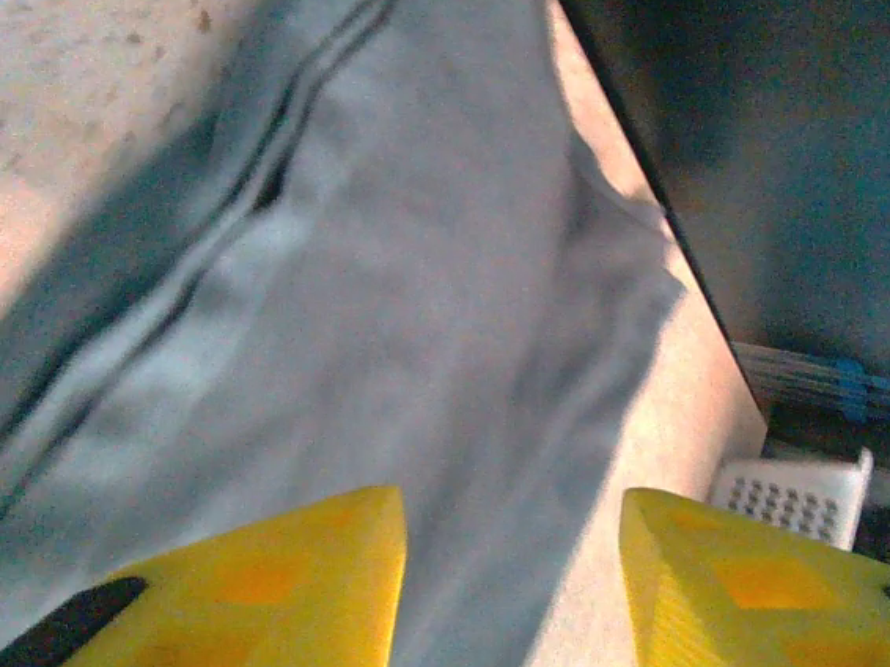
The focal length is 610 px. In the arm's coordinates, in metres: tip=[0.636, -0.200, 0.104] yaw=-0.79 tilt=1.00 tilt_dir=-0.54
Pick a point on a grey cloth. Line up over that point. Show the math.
Grey cloth: at (389, 282)
Spot straight below the gripper: (198, 385)
Error right in the picture ≈ 0.061 m
Error up in the picture ≈ 0.013 m
Picture right, in the arm's axes = (cos(yaw), sin(yaw)) = (cos(-0.79), sin(-0.79)) = (0.704, -0.710)
Picture up, in the arm's axes = (-sin(yaw), cos(yaw)) = (0.710, 0.704)
Move = error right × picture right + error up × picture up = 0.061 × (0.704, -0.710) + 0.013 × (0.710, 0.704) = (0.052, -0.034) m
Target = tip + move = (0.636, -0.200) + (0.052, -0.034) = (0.688, -0.234) m
Distance to move = √(0.052² + (-0.034)²) = 0.062 m
Lined up before moving (within 0.02 m)? 0.062 ≥ 0.02, so no
